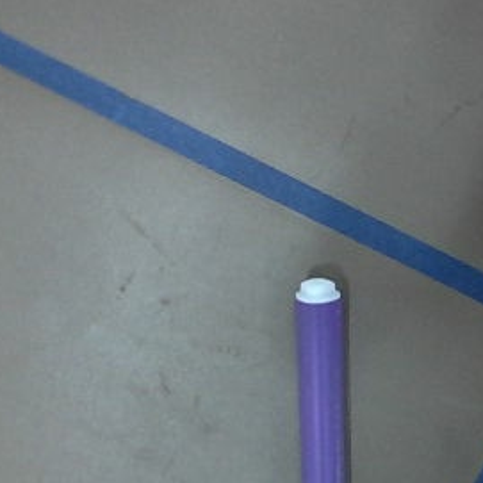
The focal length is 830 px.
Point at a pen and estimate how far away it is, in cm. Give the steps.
Position in the image: (319, 460)
Edges: (300, 462), (348, 460)
Size in pixels = √((348 - 300)² + (462 - 460)²) = 48 px
Actual size ≈ 1.7 cm
Depth = focal length × actual size / size in pixels = 830 × 1.7 / 48 = 29.4 cm
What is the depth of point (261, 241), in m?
0.283
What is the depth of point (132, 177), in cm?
27.9
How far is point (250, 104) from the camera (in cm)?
27.3
